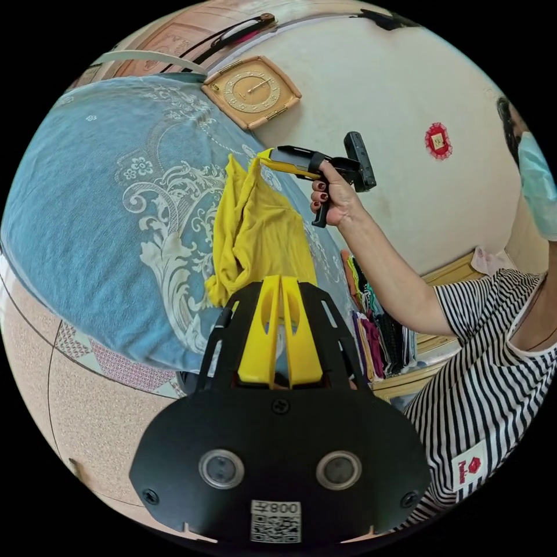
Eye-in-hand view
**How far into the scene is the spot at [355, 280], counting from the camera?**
1226 mm

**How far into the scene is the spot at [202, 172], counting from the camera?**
301 mm

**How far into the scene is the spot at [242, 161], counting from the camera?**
497 mm

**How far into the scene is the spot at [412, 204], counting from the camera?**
1075 mm

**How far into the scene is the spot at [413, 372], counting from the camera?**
1387 mm

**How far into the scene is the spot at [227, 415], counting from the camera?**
43 mm

